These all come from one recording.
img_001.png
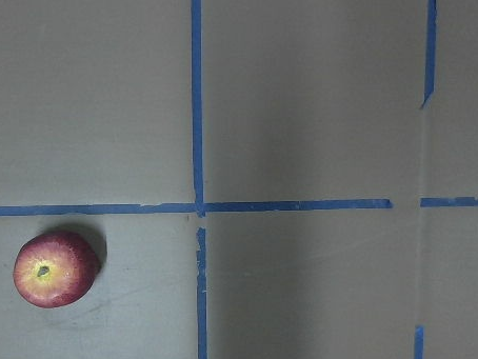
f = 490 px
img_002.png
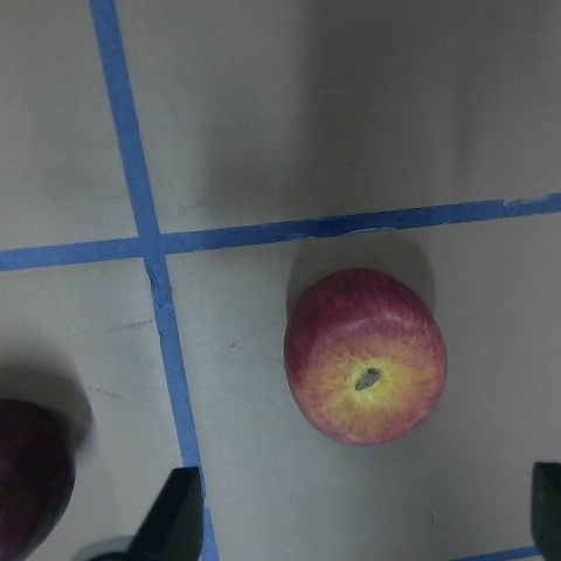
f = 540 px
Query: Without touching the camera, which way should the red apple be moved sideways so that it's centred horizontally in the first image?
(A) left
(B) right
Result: B
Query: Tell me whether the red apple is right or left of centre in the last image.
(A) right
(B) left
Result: A
